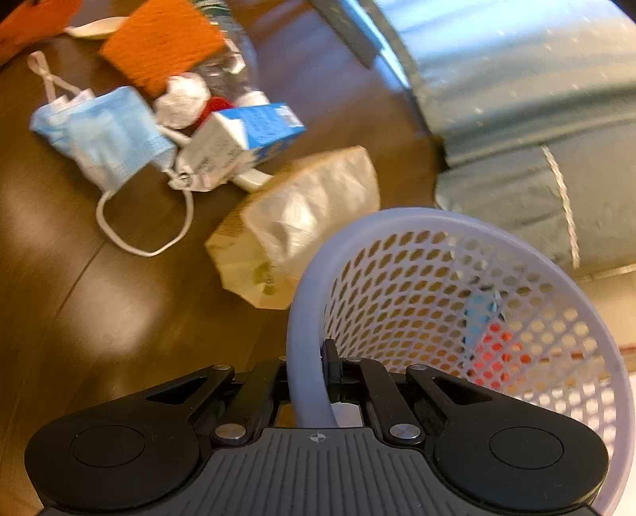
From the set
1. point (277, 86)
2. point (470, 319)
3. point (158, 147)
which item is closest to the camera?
point (158, 147)

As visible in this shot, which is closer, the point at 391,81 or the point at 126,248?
the point at 126,248

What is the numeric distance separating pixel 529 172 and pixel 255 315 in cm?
76.6

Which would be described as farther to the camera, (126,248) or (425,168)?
(425,168)

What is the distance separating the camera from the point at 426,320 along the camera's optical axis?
218 millimetres

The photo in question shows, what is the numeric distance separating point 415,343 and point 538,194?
66.3 centimetres

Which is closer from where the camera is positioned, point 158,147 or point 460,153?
point 158,147

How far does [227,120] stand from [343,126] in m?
0.309

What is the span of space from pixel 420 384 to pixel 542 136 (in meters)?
0.978

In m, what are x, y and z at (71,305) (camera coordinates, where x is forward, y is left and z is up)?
(0.133, 0.154, -0.022)

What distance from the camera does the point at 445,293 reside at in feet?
0.692

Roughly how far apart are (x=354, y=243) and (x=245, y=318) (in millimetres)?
127

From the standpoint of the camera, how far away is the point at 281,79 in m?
0.338

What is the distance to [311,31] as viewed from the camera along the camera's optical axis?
44.2cm

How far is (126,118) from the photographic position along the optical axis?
127 millimetres

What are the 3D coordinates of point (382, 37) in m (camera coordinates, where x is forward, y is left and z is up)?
(0.755, -0.208, 0.787)

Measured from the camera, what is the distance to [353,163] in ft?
0.576

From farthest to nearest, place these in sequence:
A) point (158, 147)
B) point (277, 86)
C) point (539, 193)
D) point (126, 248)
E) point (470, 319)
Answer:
point (539, 193) → point (277, 86) → point (470, 319) → point (126, 248) → point (158, 147)

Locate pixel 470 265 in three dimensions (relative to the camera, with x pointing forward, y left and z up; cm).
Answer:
(20.2, -11.2, 0.3)

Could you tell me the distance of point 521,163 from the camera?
2.078 feet

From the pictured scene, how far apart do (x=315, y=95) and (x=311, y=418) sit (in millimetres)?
436

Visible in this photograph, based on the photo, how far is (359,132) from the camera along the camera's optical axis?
47.1cm

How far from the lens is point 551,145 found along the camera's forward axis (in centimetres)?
59.6
